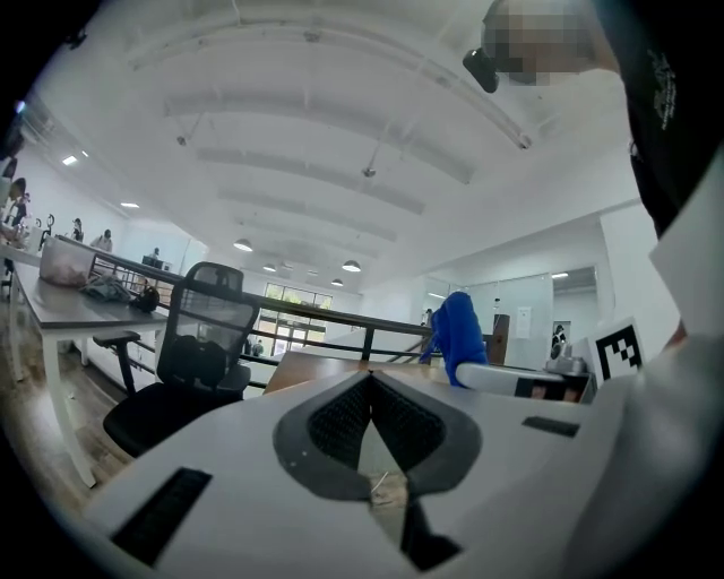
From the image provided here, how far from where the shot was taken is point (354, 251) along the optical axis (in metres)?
5.915

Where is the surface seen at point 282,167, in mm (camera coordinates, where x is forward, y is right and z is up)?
(2847, -1674, 2439)

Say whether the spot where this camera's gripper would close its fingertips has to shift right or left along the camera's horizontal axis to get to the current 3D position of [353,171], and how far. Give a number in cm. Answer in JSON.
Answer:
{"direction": "left", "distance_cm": 22.5}

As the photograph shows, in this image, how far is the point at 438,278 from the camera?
434.7 cm

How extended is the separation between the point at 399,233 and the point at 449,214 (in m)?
1.948

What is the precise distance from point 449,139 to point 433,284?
326.4 centimetres

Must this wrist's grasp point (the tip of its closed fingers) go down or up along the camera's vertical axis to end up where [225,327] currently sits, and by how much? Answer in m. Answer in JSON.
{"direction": "down", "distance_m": 0.151}

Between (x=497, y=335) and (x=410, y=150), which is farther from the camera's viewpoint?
(x=410, y=150)

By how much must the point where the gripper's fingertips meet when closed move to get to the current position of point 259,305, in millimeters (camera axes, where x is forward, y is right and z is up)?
(728, -578, -44)

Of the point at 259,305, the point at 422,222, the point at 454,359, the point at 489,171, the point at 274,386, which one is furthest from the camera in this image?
the point at 422,222

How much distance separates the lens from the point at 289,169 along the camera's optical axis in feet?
9.463

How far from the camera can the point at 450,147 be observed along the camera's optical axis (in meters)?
1.972

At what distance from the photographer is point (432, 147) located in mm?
2059

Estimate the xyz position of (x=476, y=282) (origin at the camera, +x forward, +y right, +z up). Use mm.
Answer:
(3966, 2898, 150)

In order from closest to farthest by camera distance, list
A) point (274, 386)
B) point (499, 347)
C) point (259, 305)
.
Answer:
point (274, 386) < point (259, 305) < point (499, 347)

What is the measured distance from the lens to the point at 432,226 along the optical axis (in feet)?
10.821

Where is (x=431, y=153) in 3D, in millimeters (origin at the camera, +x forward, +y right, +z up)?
(2153, 1038, 2102)

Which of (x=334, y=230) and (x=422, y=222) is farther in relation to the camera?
(x=334, y=230)

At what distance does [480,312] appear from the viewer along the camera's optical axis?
3741 millimetres

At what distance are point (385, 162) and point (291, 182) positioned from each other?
210.6cm

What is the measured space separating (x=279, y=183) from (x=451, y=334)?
4445mm

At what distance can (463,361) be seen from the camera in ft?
0.508

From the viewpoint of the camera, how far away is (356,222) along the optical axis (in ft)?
14.570

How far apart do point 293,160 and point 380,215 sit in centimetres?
232.0

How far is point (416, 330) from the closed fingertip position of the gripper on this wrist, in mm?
1236

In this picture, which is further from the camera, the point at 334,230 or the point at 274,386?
the point at 334,230

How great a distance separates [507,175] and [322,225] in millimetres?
4392
